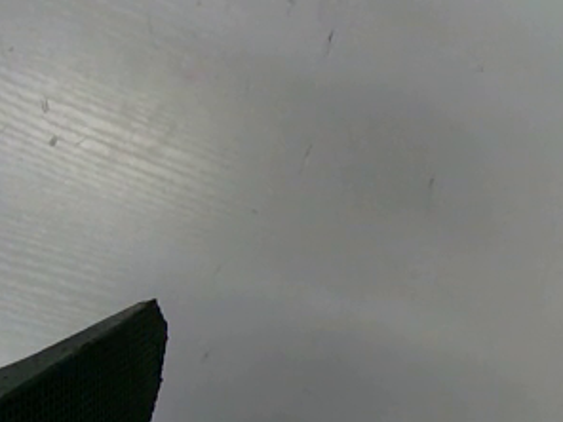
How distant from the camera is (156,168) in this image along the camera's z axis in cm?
34.7

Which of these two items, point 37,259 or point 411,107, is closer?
point 37,259

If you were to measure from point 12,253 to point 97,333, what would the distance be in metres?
0.22

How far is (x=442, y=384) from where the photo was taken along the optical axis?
0.37 m

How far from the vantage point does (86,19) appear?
0.34 m

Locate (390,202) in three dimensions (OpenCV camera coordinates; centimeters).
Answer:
(5.4, -0.4, 36.5)

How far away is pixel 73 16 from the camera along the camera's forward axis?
0.34 meters

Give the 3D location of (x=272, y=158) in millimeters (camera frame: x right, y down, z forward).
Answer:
(-3, -24, 356)

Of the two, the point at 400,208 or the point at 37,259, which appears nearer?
the point at 37,259

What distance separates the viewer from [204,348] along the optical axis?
0.35m

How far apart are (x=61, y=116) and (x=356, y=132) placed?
5.20 inches

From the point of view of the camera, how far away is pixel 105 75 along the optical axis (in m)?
0.34

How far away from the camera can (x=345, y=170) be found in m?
0.36

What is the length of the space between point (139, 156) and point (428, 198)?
0.14 metres

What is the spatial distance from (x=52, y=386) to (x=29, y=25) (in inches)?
10.38

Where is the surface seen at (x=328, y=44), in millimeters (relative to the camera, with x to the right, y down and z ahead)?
(23, -80, 362)

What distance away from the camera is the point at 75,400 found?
117 millimetres

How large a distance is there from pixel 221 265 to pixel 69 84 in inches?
4.04

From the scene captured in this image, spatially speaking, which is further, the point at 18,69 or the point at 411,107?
the point at 411,107

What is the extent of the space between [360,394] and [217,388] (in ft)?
0.22

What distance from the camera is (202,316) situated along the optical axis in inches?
13.72
